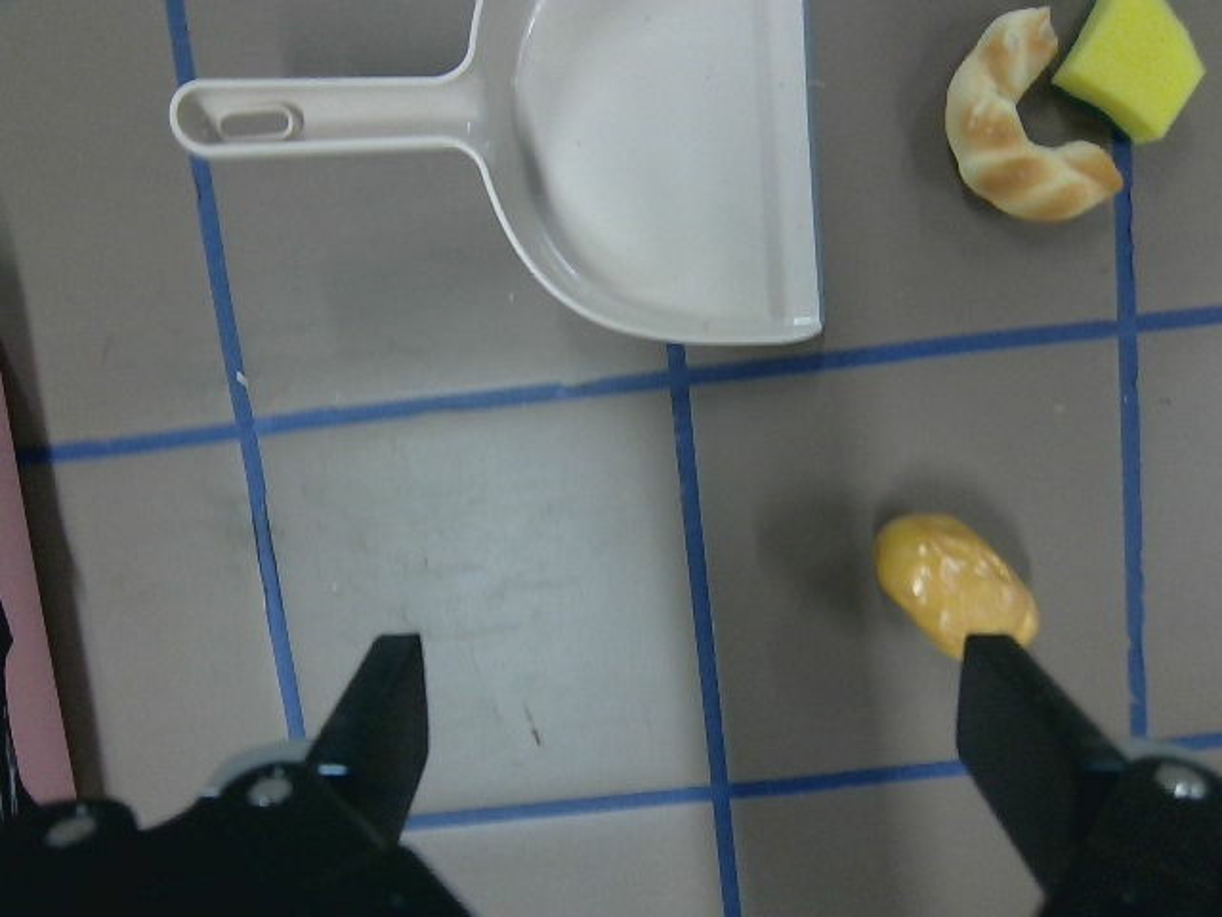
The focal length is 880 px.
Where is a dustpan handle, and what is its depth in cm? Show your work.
Location: (226, 119)
Edges: (170, 122), (481, 108)
Size in the image = √((481 − 170)² + (122 − 108)²) = 311 px
Actual size ≈ 14.4 cm
Depth = focal length × actual size / size in the image = 880 × 14.4 / 311 = 40.7 cm
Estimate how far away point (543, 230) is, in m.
0.449
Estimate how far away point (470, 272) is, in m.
0.479
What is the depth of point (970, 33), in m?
0.468
